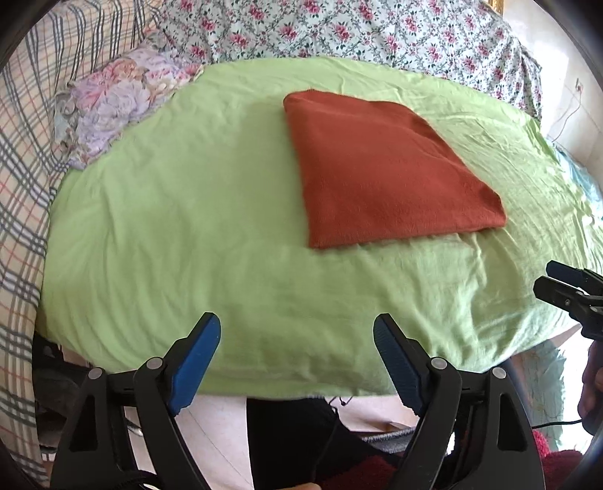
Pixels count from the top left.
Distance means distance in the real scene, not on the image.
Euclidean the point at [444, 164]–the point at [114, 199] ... 18.0 inches
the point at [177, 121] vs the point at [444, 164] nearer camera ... The point at [444, 164]
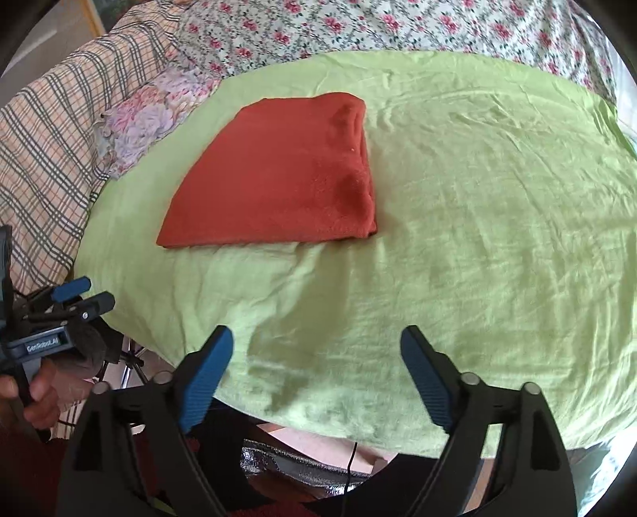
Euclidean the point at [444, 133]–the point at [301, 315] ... 10.3 inches
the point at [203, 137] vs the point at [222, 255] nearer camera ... The point at [222, 255]
